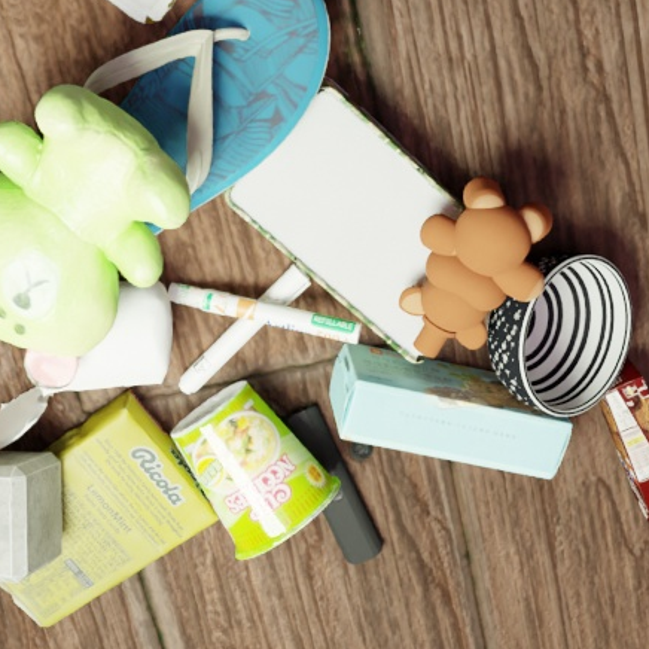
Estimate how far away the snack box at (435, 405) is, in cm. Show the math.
Opposite edges: (328, 388), (571, 435)
Real size ≈ 18.8 cm
Size in the image = sqrt((571 - 328)^2 + (435 - 388)^2) = 248 px
Focal length ≈ 1370 px
Distance from the camera = focal length * real size / size in the image = 1370 * 18.8 / 248 = 103.9 cm
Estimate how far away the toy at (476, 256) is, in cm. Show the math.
Opposite edges: (476, 177), (476, 350)
Real size ≈ 12.2 cm
Size in the image = 350 - 177 = 173 px
Distance from the camera = focal length * real size / size in the image = 1370 * 12.2 / 173 = 96.6 cm
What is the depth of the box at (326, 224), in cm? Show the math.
Opposite edges: (232, 185), (418, 355)
Real size ≈ 18.4 cm
Size in the image = sqrt((418 - 232)^2 + (355 - 185)^2) = 252 px
Distance from the camera = focal length * real size / size in the image = 1370 * 18.4 / 252 = 100.0 cm
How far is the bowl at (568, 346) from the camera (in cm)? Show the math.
Opposite edges: (559, 257), (559, 418)
Real size ≈ 12.0 cm
Size in the image = 418 - 257 = 161 px
Distance from the camera = focal length * real size / size in the image = 1370 * 12.0 / 161 = 102.1 cm
